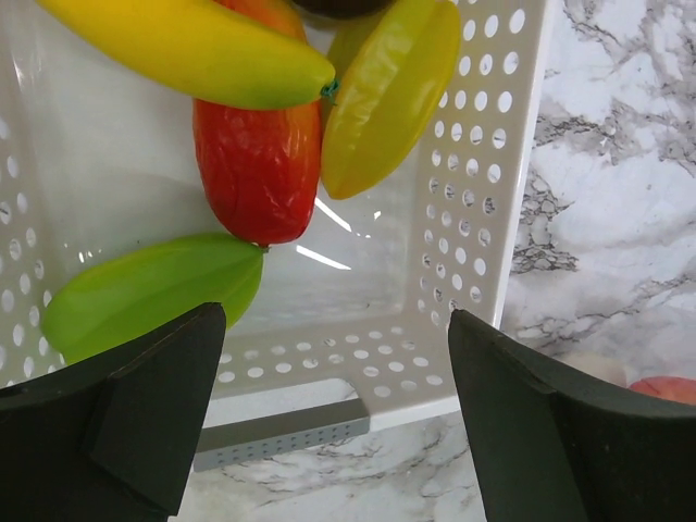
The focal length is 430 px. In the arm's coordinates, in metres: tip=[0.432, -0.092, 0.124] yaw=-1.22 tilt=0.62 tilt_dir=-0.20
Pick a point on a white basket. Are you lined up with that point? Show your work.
White basket: pixel (100, 184)
Spot straight below the gripper: (275, 239)
Gap right in the image ~ -0.081 m
Gap up in the image ~ 0.037 m
Image right, in the arm's axes = (cos(yaw), sin(yaw)) = (cos(-1.22), sin(-1.22)) = (0.344, -0.939)
Image up, in the arm's axes = (-sin(yaw), cos(yaw)) = (0.939, 0.344)
Move = gap right * image right + gap up * image up = -0.081 * (0.344, -0.939) + 0.037 * (0.939, 0.344) = (0.007, 0.089) m
Goal = tip + move = (0.432, -0.092) + (0.007, 0.089) = (0.439, -0.003) m
Length of the move = sqrt(0.007**2 + 0.089**2) = 0.089 m
Lined up (within 0.02 m)? 0.089 >= 0.02, so no
